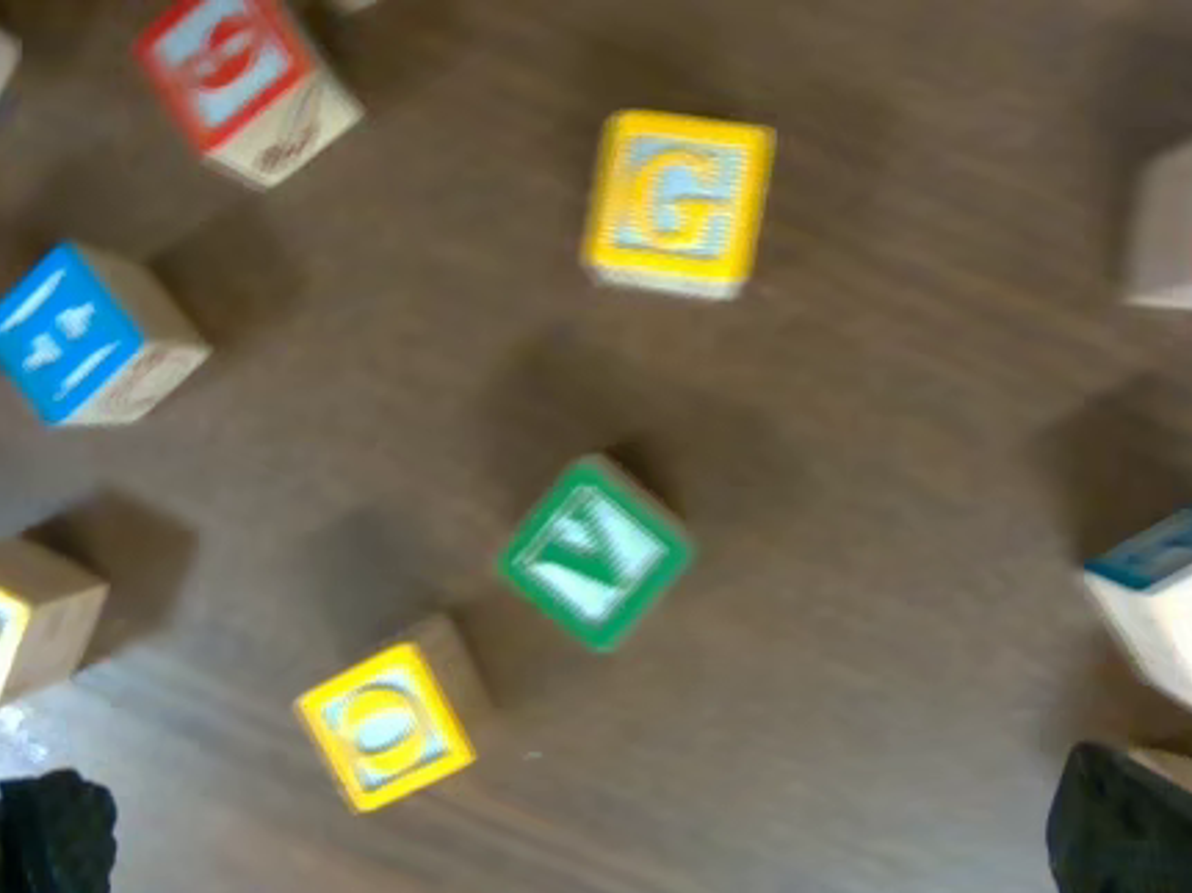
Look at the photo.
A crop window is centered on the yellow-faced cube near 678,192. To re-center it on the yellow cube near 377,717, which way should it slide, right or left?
Left.
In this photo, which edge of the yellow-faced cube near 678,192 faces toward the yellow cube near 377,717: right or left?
Left.
